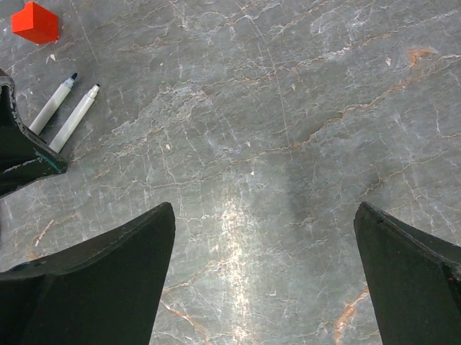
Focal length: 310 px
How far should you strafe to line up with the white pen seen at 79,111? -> left: 17.2 centimeters
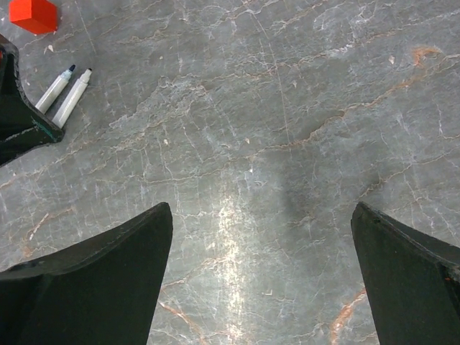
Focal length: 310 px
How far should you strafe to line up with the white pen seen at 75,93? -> left: 17.4 centimeters
